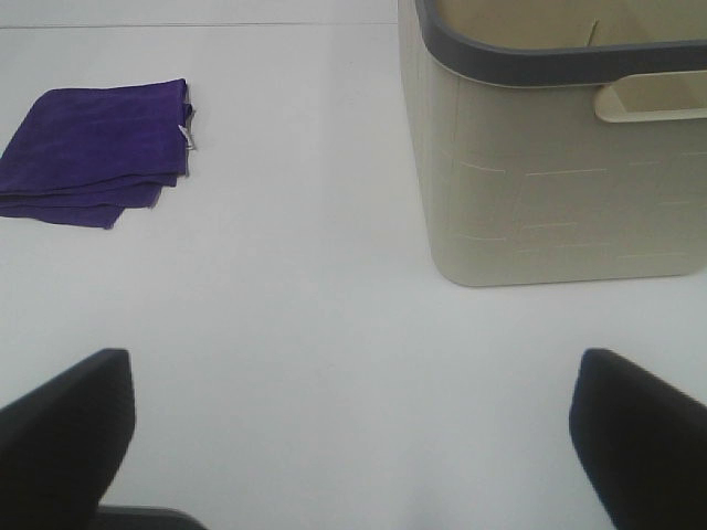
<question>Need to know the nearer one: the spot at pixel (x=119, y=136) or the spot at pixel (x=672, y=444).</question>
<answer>the spot at pixel (x=672, y=444)</answer>
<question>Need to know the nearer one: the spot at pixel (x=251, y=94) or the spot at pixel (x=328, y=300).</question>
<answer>the spot at pixel (x=328, y=300)</answer>
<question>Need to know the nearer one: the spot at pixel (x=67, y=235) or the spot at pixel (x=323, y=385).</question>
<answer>the spot at pixel (x=323, y=385)</answer>
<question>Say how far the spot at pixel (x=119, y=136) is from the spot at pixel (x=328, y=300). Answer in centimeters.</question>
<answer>28.4 cm</answer>
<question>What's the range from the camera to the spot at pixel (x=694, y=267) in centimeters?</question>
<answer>41.3 cm</answer>
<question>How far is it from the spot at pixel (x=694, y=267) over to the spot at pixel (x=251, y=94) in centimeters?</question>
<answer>44.2 cm</answer>
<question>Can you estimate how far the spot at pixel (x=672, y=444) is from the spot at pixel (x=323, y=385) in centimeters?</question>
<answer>30.4 cm</answer>
